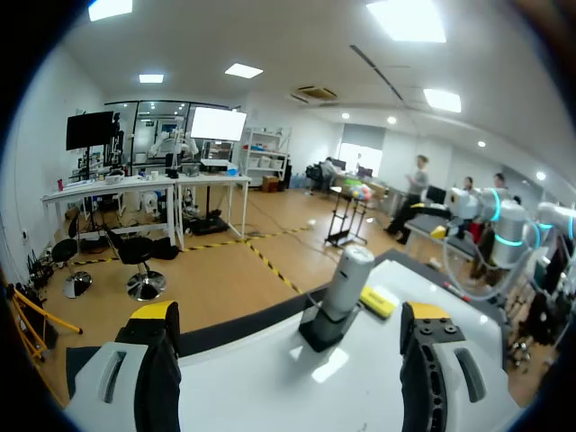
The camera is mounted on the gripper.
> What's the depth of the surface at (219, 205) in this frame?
3.04 m
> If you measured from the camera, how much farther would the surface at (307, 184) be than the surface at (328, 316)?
5.54 m
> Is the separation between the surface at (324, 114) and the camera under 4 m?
No
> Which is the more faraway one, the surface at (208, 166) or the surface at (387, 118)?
The surface at (387, 118)
